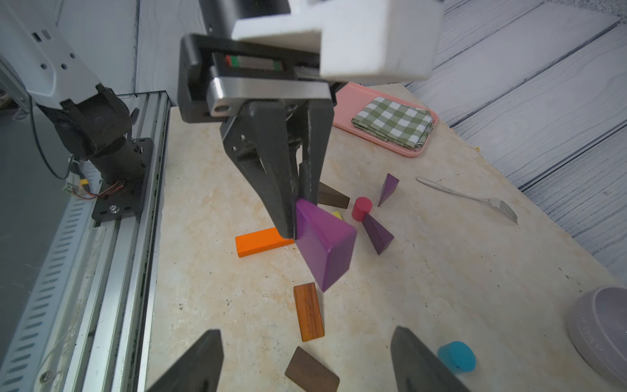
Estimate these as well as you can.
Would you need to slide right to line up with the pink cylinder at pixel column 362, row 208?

yes

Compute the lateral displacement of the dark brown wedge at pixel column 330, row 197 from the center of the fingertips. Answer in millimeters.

35mm right

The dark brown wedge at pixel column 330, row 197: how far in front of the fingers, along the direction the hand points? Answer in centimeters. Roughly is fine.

approx. 30cm

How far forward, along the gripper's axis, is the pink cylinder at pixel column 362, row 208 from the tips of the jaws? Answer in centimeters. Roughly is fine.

approx. 27cm

